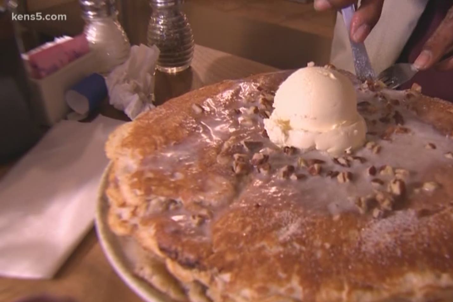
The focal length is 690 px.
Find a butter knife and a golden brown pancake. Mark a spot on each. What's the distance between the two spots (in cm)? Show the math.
Butter knife: at (358, 49), depth ≈ 62.4 cm
Golden brown pancake: at (333, 210), depth ≈ 45.5 cm
Difference across the image ≈ 13.8 cm
Depth difference = 62.4 - 45.5 = 16.9 cm
Straight-line distance = √(difference across the image² + depth difference²) = √(13.8² + 16.9²) = 21.8 cm
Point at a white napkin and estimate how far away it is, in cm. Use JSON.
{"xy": [134, 81], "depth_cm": 67.4}
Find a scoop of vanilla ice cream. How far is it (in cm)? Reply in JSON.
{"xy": [316, 112], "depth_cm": 51.3}
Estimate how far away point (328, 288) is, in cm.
40.7
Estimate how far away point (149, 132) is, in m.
0.52
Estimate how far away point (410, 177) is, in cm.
48.6
